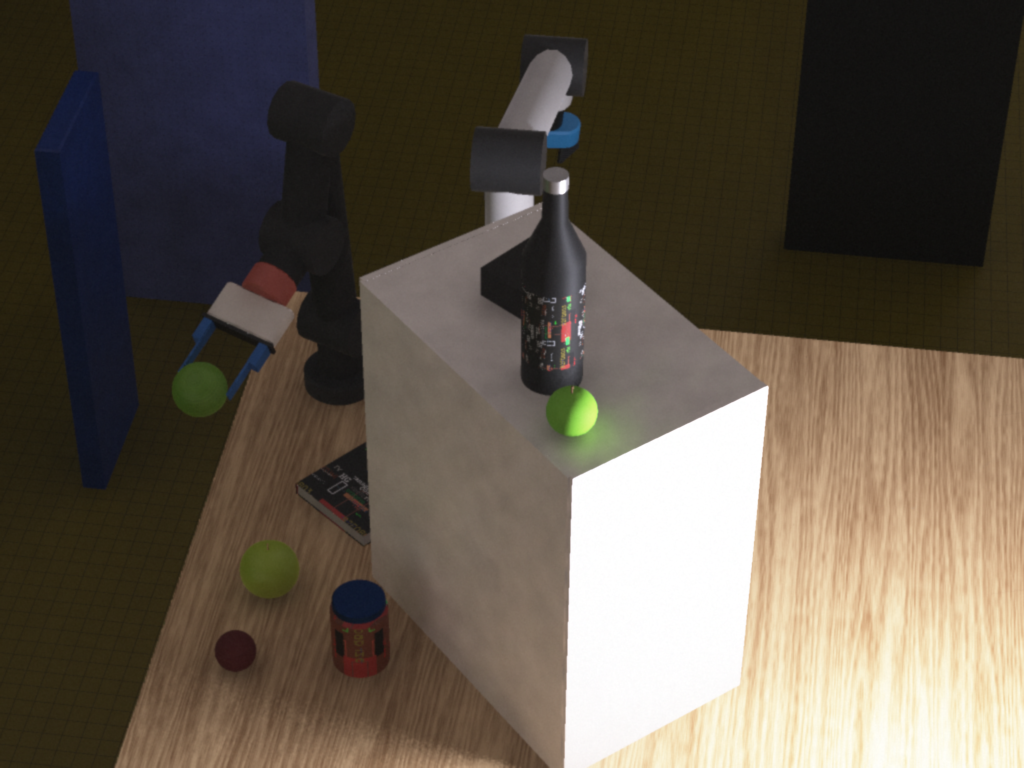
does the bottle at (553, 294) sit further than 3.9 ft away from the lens yes
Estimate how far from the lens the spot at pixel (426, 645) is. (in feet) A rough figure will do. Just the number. 11
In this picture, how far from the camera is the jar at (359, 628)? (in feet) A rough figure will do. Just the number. 11
